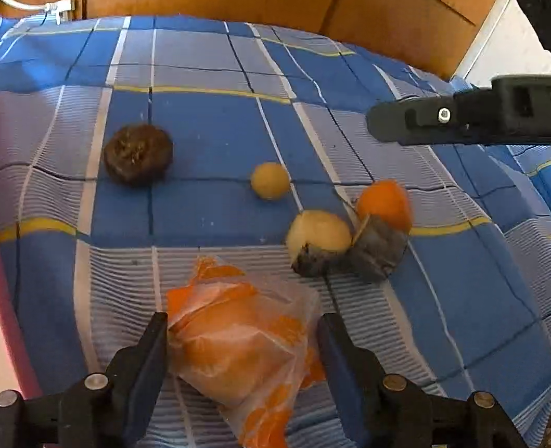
In three-dimensional space, how far apart are the surface at x=280, y=391 and the surface at x=333, y=353? [centimetres] Digits only. 2.1
Determine whether the surface at x=280, y=391 or the surface at x=440, y=74 is closer to the camera. surface at x=280, y=391
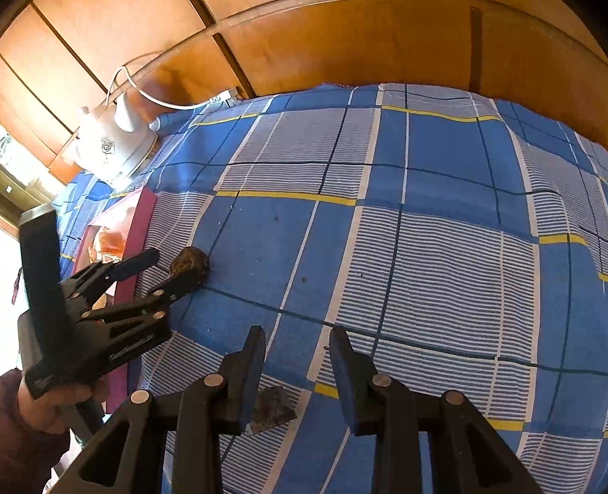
In three-dimensional space, how far apart are the surface at x=289, y=287 and the surface at x=246, y=344? [centimetres] Digits only. 10.5
Determine whether the surface at x=282, y=221 or the surface at x=289, y=287 is closer to the camera. surface at x=289, y=287
